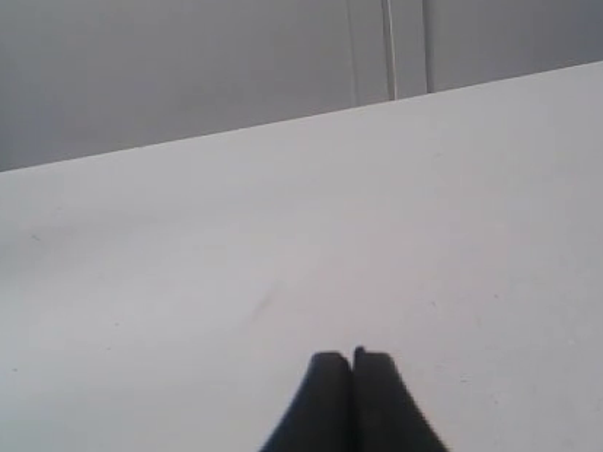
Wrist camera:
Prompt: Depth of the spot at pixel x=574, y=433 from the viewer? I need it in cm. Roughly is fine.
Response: Relative to the camera, the spot at pixel x=574, y=433 sits at a depth of 32 centimetres.

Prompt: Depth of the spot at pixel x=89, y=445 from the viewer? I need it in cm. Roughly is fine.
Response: Relative to the camera, the spot at pixel x=89, y=445 sits at a depth of 36 centimetres.

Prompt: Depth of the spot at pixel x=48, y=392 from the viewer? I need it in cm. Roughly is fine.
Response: Relative to the camera, the spot at pixel x=48, y=392 sits at a depth of 40 centimetres.

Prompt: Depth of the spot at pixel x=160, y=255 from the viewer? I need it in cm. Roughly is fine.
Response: Relative to the camera, the spot at pixel x=160, y=255 sits at a depth of 52 centimetres.

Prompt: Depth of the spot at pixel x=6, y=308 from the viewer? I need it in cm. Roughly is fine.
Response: Relative to the camera, the spot at pixel x=6, y=308 sits at a depth of 49 centimetres.

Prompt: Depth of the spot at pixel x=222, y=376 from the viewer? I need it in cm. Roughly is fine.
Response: Relative to the camera, the spot at pixel x=222, y=376 sits at a depth of 39 centimetres.

